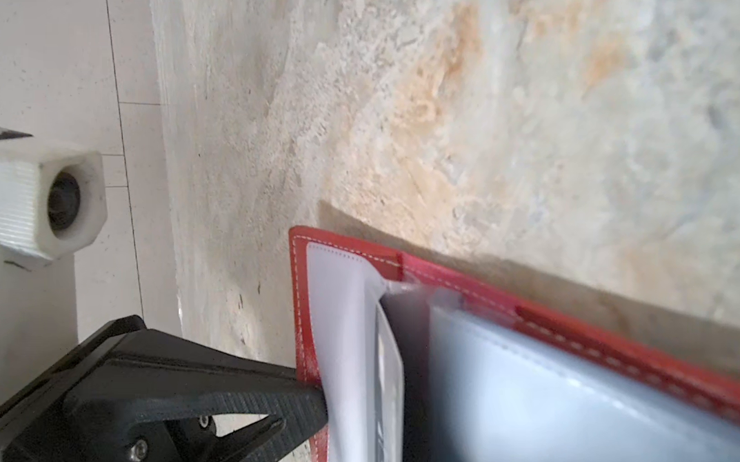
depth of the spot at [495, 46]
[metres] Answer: Maybe 0.09m.
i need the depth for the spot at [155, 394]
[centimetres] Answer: The camera is 15cm from the spot at [155, 394].
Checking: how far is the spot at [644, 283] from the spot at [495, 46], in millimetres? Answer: I get 48mm.
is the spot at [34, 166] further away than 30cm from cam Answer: No
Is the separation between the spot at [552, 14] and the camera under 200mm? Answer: Yes
